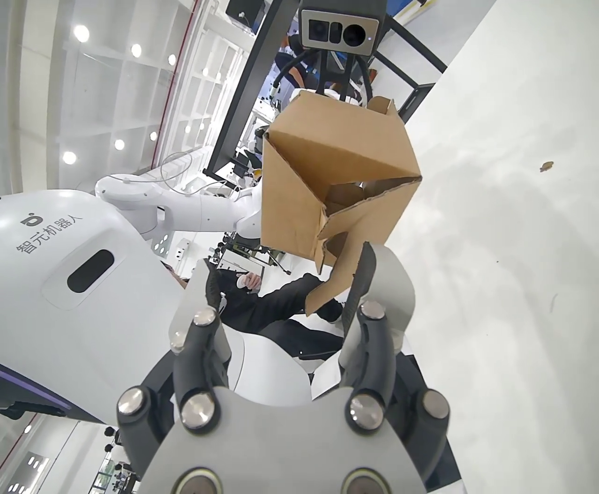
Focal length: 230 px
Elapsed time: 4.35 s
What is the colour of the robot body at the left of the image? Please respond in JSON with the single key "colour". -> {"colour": "white"}
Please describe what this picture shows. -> The picture shows a tilted view over a robotic gripper towards an open cardboard box, with a white robot at the left and a pale surface at the right, in a brightly lit indoor space.
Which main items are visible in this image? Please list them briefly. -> Cardboard box, gripper, white robot, ceiling lights, seated person
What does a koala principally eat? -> Eucalyptus leaves
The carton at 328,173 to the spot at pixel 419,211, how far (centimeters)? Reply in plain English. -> The vector from the carton at 328,173 to the spot at pixel 419,211 has a length of 33 centimetres.
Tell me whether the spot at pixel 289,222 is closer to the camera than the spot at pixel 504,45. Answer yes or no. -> Yes
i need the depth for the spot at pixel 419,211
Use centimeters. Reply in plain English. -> The distance from the camera to the spot at pixel 419,211 is 38 centimetres.
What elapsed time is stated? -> The stated elapsed time is 4.35 s.
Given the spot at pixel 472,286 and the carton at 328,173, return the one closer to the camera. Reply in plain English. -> Weighing the spot at pixel 472,286 against the carton at 328,173 for camera distance, the nearer is the carton at 328,173.
